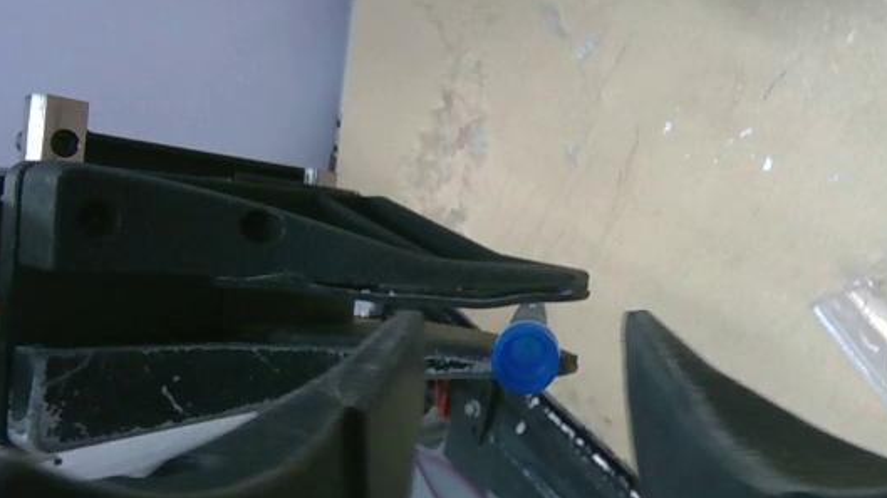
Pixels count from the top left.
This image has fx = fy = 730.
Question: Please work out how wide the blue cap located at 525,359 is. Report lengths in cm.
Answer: 1.4 centimeters

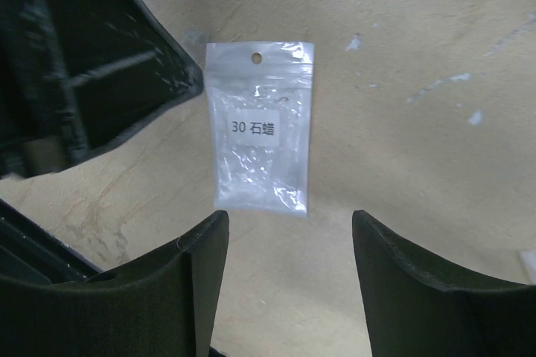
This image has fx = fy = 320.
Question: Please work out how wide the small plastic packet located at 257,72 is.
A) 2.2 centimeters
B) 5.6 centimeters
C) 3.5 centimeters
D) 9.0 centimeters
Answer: B

